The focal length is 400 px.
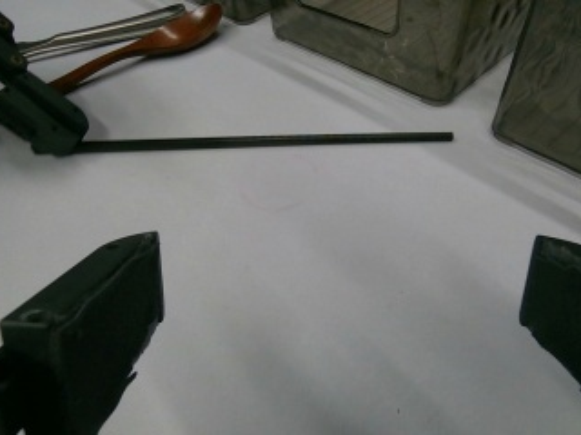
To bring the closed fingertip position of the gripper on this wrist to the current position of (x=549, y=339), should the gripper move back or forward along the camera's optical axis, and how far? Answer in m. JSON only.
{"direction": "back", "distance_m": 0.037}

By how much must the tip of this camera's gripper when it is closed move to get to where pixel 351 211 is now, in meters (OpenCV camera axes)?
(0.016, -0.009, 0.070)

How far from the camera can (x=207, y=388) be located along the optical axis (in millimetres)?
141

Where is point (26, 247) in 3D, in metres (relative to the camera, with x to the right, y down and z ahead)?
(-0.129, 0.015, 0.195)

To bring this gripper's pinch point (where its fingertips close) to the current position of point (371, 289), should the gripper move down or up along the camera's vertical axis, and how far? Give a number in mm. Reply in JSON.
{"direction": "down", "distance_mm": 22}

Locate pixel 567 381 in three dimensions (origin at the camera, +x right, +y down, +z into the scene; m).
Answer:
(0.091, 0.054, 0.126)

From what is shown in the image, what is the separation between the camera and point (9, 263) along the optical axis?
19.1cm

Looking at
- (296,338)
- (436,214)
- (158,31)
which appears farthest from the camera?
(158,31)

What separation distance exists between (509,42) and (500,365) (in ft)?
0.639

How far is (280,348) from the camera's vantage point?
0.146 meters

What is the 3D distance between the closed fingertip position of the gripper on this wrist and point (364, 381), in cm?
5.7

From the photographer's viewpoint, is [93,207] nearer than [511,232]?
No

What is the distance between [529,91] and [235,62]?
188 mm

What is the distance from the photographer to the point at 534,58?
166 mm

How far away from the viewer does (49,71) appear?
12.12 inches

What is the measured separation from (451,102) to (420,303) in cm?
12.9

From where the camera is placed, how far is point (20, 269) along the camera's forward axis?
18.8 cm

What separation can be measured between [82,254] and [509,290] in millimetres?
185

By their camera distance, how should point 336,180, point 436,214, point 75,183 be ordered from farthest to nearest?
point 75,183
point 336,180
point 436,214

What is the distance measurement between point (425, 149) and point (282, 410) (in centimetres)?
14.1

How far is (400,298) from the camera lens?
152 mm

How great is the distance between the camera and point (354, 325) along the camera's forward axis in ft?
0.486

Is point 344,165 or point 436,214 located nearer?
point 436,214

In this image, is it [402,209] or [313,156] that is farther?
[313,156]

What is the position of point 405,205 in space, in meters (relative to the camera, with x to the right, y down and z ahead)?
(0.053, -0.005, 0.180)

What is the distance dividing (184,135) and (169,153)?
0.053ft

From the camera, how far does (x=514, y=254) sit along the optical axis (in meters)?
0.157
